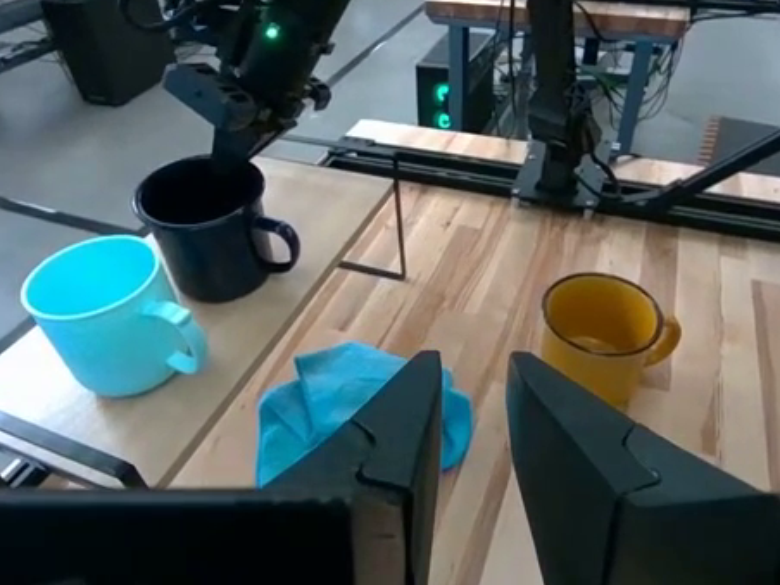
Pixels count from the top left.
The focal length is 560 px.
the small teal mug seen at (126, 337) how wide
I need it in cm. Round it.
8 cm
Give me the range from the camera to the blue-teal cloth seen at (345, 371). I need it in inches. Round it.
Roughly 22 in from the viewpoint.
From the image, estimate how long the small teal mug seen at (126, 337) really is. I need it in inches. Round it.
That's around 4 in.
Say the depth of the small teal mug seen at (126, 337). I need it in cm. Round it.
Roughly 36 cm from the viewpoint.
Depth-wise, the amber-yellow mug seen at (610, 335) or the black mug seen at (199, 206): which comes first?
The black mug is the nearer one.
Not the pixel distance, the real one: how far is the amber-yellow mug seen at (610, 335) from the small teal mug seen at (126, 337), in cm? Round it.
Best guess: 45 cm.
